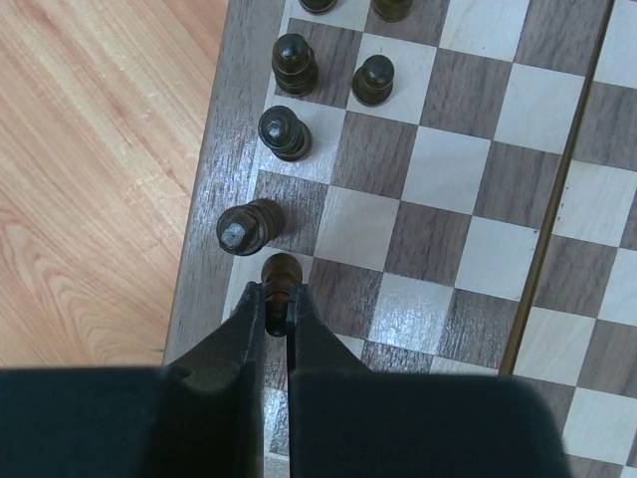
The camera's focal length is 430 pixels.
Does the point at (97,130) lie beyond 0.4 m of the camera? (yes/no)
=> No
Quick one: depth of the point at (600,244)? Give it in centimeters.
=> It's roughly 17.8 cm from the lens.
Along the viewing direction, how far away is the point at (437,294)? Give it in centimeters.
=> Around 18.2 cm.
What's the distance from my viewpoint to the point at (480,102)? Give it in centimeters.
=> That's 17.1 cm.
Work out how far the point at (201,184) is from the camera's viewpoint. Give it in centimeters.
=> I'd say 17.8 cm.
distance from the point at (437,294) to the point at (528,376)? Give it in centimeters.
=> My estimate is 5.3 cm.
